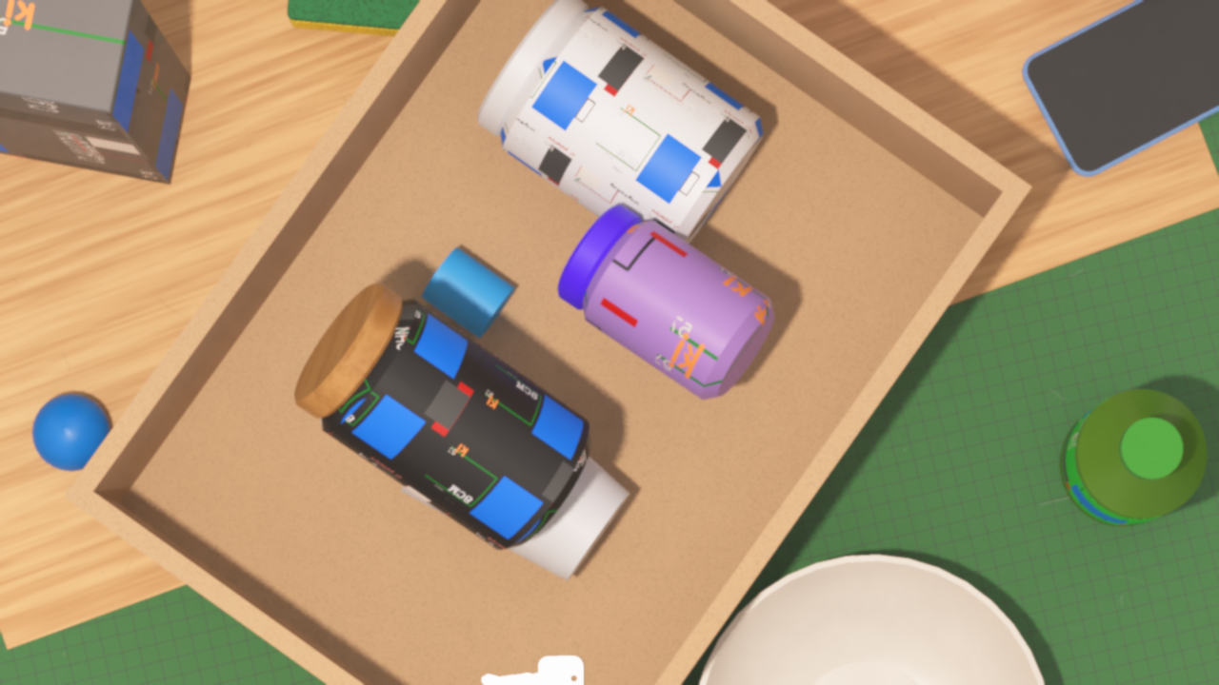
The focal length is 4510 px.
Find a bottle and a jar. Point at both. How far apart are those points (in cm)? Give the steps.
Bottle: pixel (1133, 458), depth ≈ 219.4 cm
Jar: pixel (667, 302), depth ≈ 221.8 cm
Offset in the image plane ≈ 23.9 cm
Depth offset = 221.8 - 219.4 = 2.4 cm
Total distance = √(offset in the image plane² + depth offset²) = √(23.9² + 2.4²) = 24.0 cm
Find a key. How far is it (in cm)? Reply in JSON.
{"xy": [547, 674], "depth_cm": 231.5}
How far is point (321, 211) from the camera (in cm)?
231.2
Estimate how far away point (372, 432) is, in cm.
216.5
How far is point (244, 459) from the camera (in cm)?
232.9
